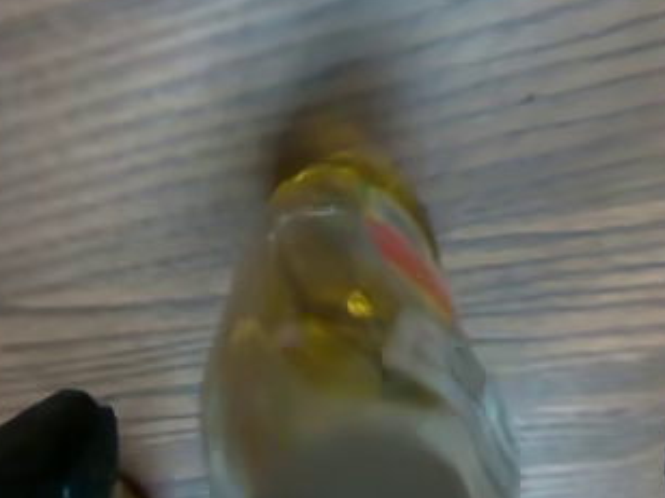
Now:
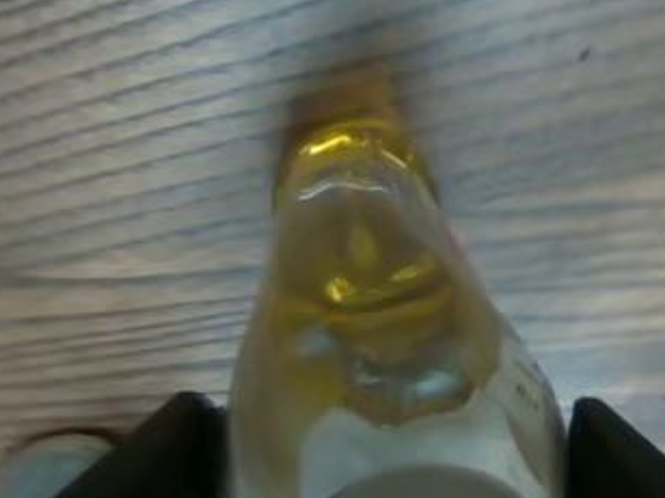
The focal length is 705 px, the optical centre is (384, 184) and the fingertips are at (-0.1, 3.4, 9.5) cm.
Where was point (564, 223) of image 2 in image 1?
[514, 252]
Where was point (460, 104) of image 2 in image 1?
[418, 142]
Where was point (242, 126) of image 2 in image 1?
[218, 162]
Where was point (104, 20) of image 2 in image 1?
[89, 65]
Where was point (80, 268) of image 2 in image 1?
[61, 296]
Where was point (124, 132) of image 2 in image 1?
[105, 168]
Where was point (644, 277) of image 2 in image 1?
[588, 301]
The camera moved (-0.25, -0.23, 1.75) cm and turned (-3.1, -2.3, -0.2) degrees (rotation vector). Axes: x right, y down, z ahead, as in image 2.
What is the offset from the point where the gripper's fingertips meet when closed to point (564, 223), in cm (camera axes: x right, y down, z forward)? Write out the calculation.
Same point in image 1: (514, 252)
Lens distortion: small
Without the rotation = (514, 252) rotated by (3.1, 2.3, 0.2) degrees = (543, 215)
Disparity in x = 543 - 564 = -21 px
Pixels from centre = 543 - 384 = 159 px
Depth = (focal length * move right - pixels from centre * move ahead) / disparity = (705 * (-0.25) - 159 * 1.75) / (-21) = (-176.25 - 278.25) / (-21) = -454.5 / (-21) = 21.6 cm
Right of the camera = (x - centre x) * depth / focal length = (564 - 384) * 21.6 / 705 = 5.5 cm
Down from the camera = (y - centre y) * depth / focal length = (223 - 184) * 21.6 / 705 = 1.2 cm
From the fingertips = (right, down, depth) - fingertips = (5.5, 1.2, 21.6) - (-0.1, 3.4, 9.5) = (5.6, -2.2, 12.1) cm
If I closed now, would that point be between the fingertips? no
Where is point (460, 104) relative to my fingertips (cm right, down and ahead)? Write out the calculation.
Same point in image 1: (418, 142)
Lens distortion: small, but the parallax is too slight for a reliable depth
Estimated depth ~ 20.3 cm
Right of the camera = (x - centre x) * depth / focal length = (460 - 384) * 20.3 / 705 = 2.2 cm
Down from the camera = (y - centre y) * depth / focal length = (104 - 184) * 20.3 / 705 = -2.3 cm
From the fingertips = (right, down, depth) - fingertips = (2.2, -2.3, 20.3) - (-0.1, 3.4, 9.5) = (2.3, -5.7, 10.8) cm
If I closed now, would that point be between the fingertips? no
